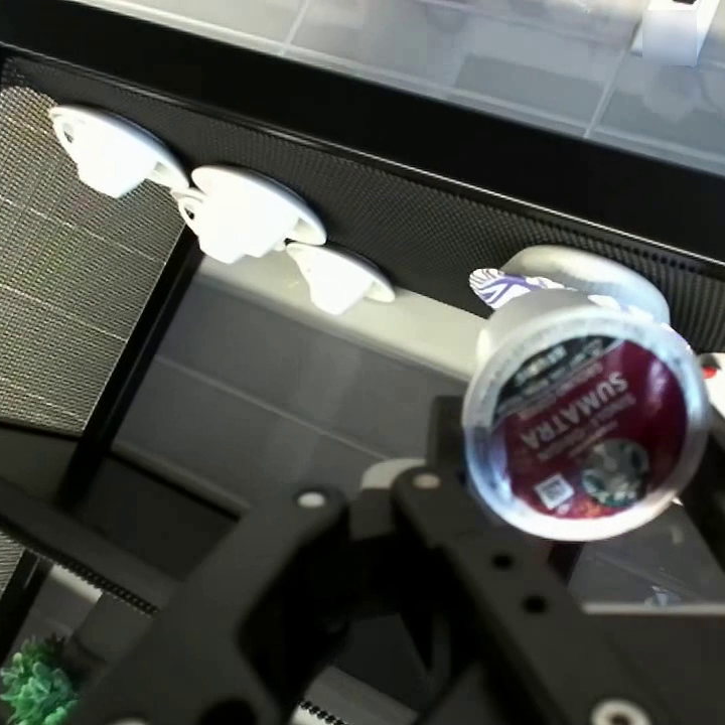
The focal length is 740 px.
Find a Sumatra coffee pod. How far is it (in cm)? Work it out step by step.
Location: (585, 404)
Endpoints: (470, 386), (698, 461)
Size in pixels = √((698 − 470)² + (461 − 386)²) = 240 px
Actual size ≈ 5.0 cm
Distance from the camera = focal length × actual size / size in pixels = 740 × 5.0 / 240 = 15.4 cm
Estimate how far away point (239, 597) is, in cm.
9.5
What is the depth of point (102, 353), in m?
0.824
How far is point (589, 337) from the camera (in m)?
0.144
